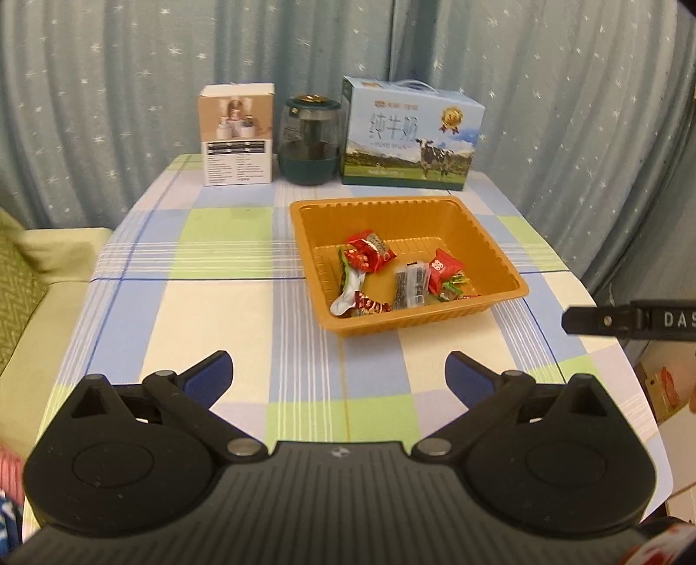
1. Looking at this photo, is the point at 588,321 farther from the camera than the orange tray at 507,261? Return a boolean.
false
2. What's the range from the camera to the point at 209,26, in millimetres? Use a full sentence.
From the viewpoint of this photo, the point at 209,26 is 528 mm away.
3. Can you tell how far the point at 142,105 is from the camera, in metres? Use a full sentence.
Measured from the camera, the point at 142,105 is 0.63 m away.
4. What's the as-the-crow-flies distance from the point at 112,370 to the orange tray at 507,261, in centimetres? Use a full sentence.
A straight line from the point at 112,370 to the orange tray at 507,261 would be 51 cm long.
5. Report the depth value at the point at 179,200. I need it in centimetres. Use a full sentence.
The point at 179,200 has a depth from the camera of 54 cm.
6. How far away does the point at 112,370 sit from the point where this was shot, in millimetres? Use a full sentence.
The camera sees the point at 112,370 at a depth of 288 mm.
